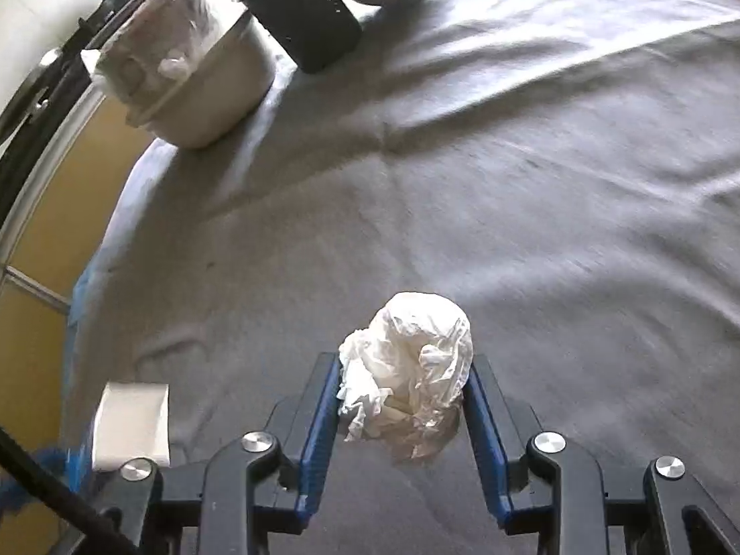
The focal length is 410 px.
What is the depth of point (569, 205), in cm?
17.8
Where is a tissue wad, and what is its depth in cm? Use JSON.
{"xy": [411, 374], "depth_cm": 10.6}
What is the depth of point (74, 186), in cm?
46.2
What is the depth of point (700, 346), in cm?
12.3
